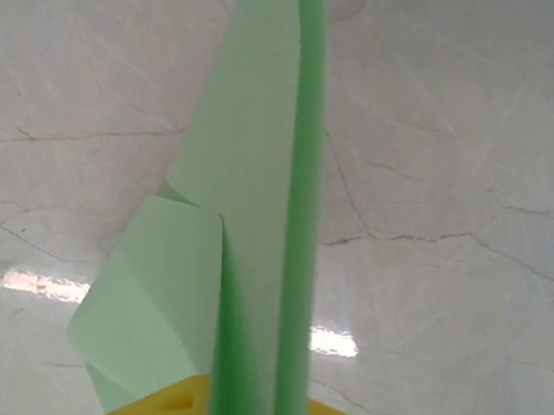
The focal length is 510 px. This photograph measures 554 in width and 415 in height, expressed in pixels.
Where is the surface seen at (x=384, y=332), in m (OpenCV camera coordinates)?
(0.042, 0.049, 0.207)

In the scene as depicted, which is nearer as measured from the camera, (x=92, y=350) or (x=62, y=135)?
(x=62, y=135)

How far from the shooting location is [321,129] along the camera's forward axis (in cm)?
18.4

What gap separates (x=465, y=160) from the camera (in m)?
0.190

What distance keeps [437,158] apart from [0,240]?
0.174 meters

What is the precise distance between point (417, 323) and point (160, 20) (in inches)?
5.90

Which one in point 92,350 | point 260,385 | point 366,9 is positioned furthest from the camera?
point 92,350

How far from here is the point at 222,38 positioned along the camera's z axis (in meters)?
0.179

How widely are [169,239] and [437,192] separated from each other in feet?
0.329

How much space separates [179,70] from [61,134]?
52 mm

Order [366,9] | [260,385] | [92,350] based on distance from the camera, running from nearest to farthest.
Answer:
[260,385]
[366,9]
[92,350]

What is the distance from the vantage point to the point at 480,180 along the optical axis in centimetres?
19.2

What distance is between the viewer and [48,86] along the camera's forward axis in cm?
18.3

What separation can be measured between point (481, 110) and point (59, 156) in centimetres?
15.6

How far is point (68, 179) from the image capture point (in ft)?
0.632

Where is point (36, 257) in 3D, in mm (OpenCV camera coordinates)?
(-99, 21, 201)

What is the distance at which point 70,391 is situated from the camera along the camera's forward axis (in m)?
0.216

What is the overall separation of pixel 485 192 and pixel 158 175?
12.0 cm

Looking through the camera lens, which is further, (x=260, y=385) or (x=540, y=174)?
(x=540, y=174)

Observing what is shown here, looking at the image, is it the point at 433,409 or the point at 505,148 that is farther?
the point at 433,409

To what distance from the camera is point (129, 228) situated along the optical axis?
7.74 inches

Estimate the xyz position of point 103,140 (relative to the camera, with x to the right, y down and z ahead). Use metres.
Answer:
(-0.066, -0.026, 0.189)

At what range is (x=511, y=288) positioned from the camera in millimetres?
202
